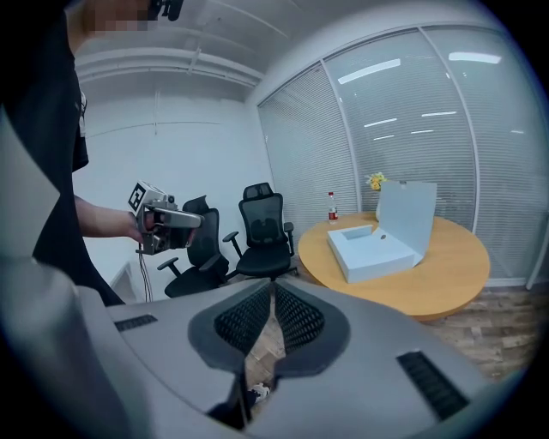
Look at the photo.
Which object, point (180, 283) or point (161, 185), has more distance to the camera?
It's point (161, 185).
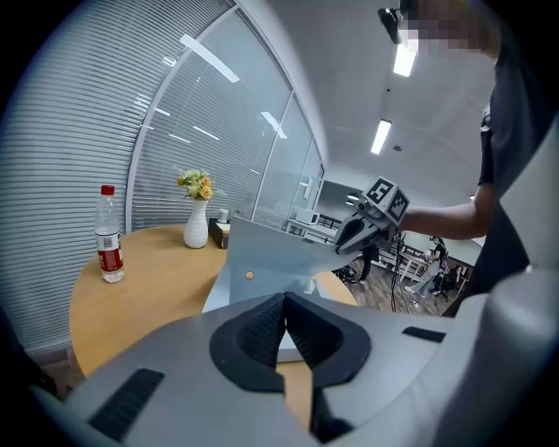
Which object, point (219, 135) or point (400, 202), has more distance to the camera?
It's point (219, 135).
